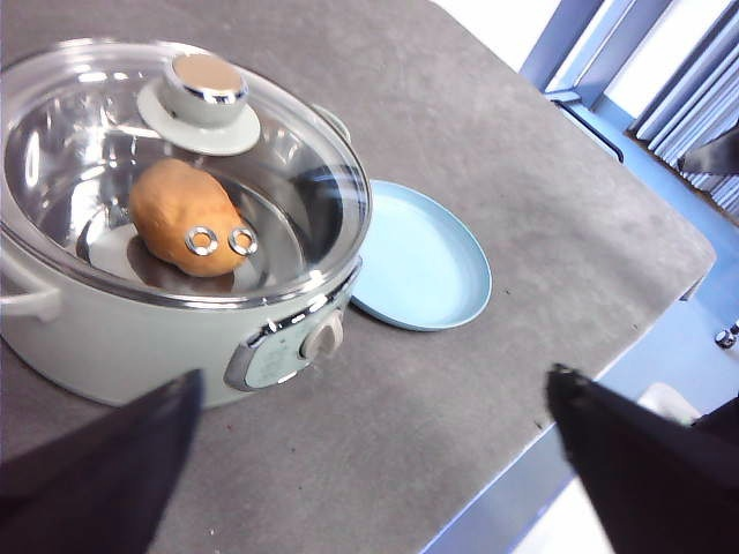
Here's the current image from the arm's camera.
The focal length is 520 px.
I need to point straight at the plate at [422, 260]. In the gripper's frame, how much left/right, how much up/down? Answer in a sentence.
Aligning the claw with the plate at [422, 260] in the end effector's frame takes 48 mm to the right and 109 mm down.
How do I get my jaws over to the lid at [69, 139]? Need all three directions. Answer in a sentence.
That's 210 mm to the left, 35 mm up and 255 mm forward.
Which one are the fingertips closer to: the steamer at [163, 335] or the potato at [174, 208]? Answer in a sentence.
The answer is the steamer.
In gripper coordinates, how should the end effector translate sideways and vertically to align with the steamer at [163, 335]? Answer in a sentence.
To center the steamer at [163, 335] on the tool axis, the gripper moves 113 mm to the left and 53 mm down.
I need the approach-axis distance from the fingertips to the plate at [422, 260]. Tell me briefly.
Close to 424 mm.
